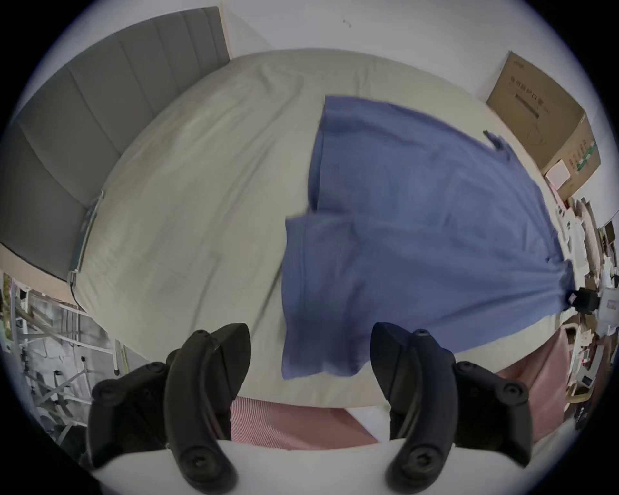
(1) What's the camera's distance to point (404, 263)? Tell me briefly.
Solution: 14.4 cm.
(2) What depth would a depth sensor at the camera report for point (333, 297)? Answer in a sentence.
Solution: It's about 13.5 cm away.
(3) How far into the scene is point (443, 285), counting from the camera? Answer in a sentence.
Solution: Point (443, 285) sits about 13.7 cm away.
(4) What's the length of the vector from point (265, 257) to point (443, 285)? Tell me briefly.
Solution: 16.3 cm or so.
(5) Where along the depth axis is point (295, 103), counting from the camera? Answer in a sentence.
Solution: That's 24.9 cm.
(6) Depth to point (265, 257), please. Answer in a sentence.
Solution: The depth is 15.0 cm.
